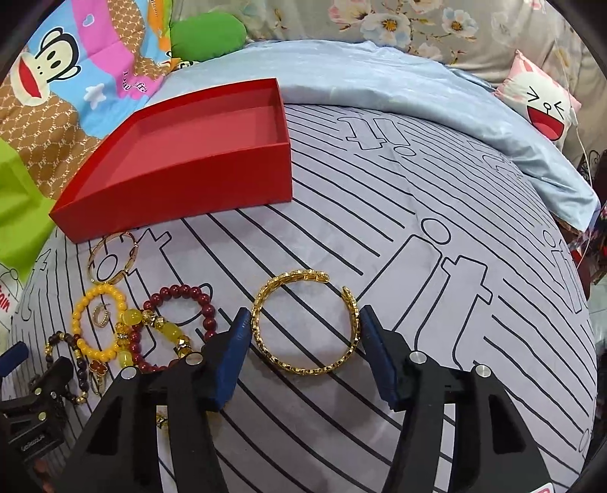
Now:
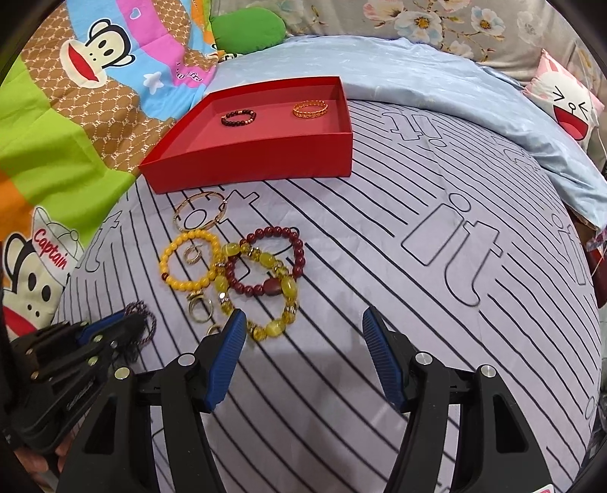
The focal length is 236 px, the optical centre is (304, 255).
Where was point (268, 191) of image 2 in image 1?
[183, 231]
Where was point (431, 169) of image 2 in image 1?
[398, 186]
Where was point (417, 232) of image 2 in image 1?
[377, 284]
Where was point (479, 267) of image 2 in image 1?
[463, 324]
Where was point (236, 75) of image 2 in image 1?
[181, 83]
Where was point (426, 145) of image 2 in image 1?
[391, 154]
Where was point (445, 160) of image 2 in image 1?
[415, 173]
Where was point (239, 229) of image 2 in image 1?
[147, 285]
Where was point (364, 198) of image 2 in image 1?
[303, 236]
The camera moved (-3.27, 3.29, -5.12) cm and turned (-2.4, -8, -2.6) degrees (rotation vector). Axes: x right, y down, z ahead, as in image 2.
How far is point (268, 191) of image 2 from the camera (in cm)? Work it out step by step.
Same point in image 1: (183, 231)
Lens distortion: too large to triangulate
Depth ≈ 22.3 cm
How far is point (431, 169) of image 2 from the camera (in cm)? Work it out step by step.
Same point in image 1: (398, 186)
Lens distortion: too large to triangulate
Depth ≈ 22.3 cm
